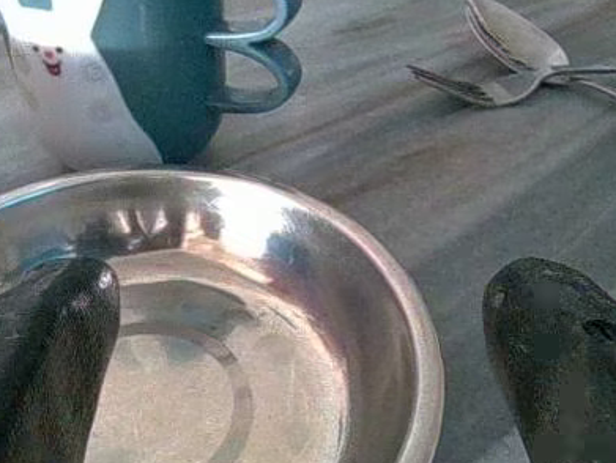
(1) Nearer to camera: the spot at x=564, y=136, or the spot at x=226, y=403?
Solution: The spot at x=226, y=403
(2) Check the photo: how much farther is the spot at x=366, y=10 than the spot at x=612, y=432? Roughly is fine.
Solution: 0.33 m
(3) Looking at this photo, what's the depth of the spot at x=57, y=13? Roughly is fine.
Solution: 0.19 m
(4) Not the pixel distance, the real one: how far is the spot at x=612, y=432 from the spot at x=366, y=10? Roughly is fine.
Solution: 0.37 m
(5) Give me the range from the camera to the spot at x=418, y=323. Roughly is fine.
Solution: 0.15 m
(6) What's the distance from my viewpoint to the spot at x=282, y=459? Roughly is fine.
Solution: 0.15 m
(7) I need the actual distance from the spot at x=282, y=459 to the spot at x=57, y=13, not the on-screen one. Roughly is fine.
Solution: 0.14 m
